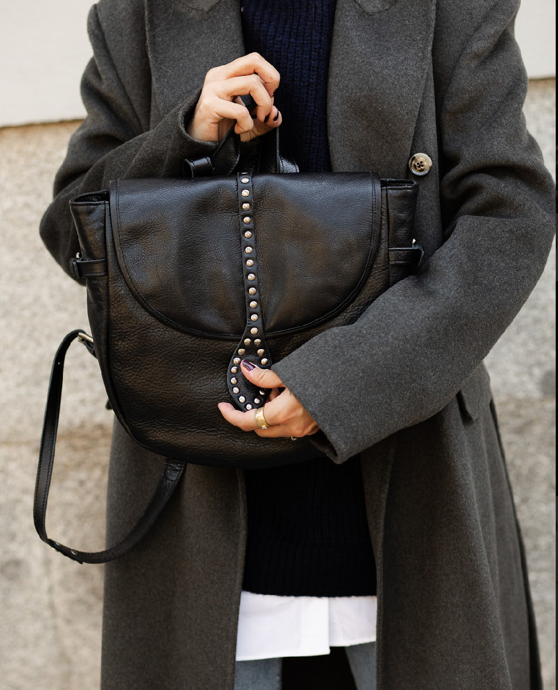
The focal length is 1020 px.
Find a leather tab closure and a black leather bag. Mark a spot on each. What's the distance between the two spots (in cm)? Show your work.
Leather tab closure: at (253, 307), depth ≈ 93.5 cm
Black leather bag: at (221, 303), depth ≈ 93.3 cm
Gap across the image ≈ 3.0 cm
Depth gap = 93.5 - 93.3 = 0.2 cm
Distance = √(gap across the image² + depth gap²) = √(3.0² + 0.2²) = 3.0 cm
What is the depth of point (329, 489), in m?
1.038
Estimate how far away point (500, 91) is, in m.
1.014
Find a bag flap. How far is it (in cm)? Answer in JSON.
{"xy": [211, 259], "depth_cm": 92.9}
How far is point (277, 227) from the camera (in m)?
0.931
